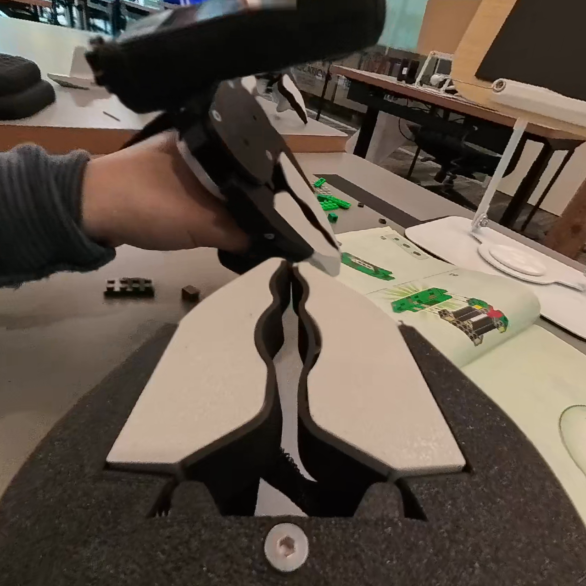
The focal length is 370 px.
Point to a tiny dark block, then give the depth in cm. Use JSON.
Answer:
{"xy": [189, 292], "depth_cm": 25.7}

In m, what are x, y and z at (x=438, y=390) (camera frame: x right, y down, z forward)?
(0.031, 0.020, 0.078)

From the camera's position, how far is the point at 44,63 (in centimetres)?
68.1

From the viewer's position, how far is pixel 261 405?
0.073 meters

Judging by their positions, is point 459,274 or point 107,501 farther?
point 459,274

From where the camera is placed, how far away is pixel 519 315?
304 mm

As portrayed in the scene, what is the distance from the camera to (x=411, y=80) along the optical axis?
79.92 inches

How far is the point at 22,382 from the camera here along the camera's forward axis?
0.606ft

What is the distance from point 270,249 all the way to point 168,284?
102 millimetres

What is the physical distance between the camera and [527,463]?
2.54 inches

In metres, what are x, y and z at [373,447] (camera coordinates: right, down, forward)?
(0.015, 0.028, 0.066)

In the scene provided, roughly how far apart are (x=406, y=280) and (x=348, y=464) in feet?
0.973

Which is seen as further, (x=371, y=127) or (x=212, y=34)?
(x=371, y=127)

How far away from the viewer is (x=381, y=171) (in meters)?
0.662

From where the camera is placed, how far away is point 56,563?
51 mm

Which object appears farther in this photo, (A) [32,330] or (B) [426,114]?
(B) [426,114]

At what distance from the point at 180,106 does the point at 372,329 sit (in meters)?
0.145

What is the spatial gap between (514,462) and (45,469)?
80 mm
